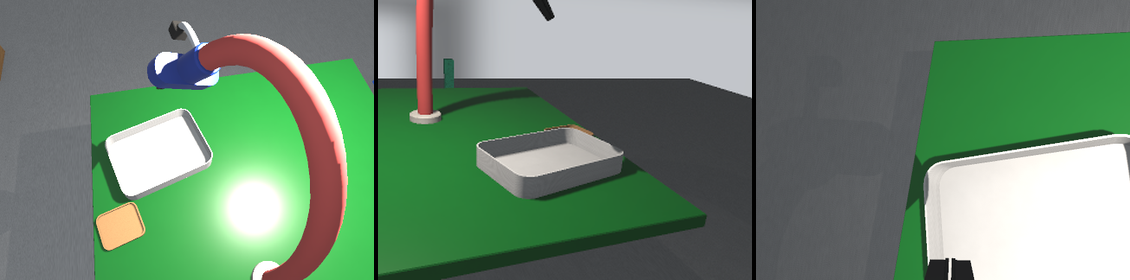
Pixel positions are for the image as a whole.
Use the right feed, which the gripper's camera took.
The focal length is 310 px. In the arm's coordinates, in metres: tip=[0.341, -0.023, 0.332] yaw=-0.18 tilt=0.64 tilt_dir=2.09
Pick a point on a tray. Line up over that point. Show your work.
Tray: pixel (1056, 232)
Spot straight below the gripper: (1056, 224)
Error right in the image ≈ 0.000 m
Error up in the image ≈ -0.011 m
Image right, in the arm's axes = (cos(yaw), sin(yaw)) = (cos(-0.18), sin(-0.18)) = (0.984, -0.179)
Image up, in the arm's axes = (-sin(yaw), cos(yaw)) = (0.179, 0.984)
Move = error right × image right + error up × image up = 0.000 × (0.984, -0.179) + (-0.011) × (0.179, 0.984) = (-0.002, -0.011) m
New position = tip + move = (0.341, -0.023) + (-0.002, -0.011) = (0.339, -0.034) m
Distance to move = √((-0.002)² + (-0.011)²) = 0.011 m
Lined up to begin with (within 0.02 m)? 0.011 < 0.02, so yes
